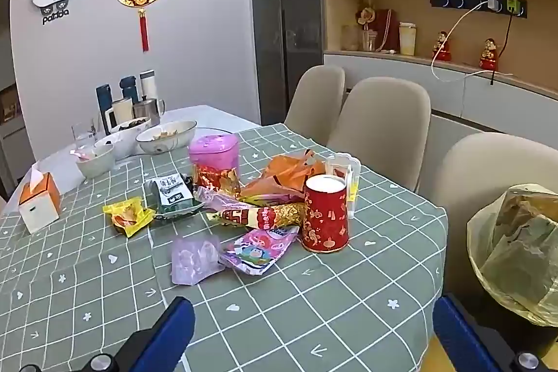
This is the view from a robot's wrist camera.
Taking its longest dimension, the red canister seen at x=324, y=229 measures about 0.101 m.
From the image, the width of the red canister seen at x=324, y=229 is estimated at 0.051 m.
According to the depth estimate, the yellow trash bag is 0.334 m from the camera.
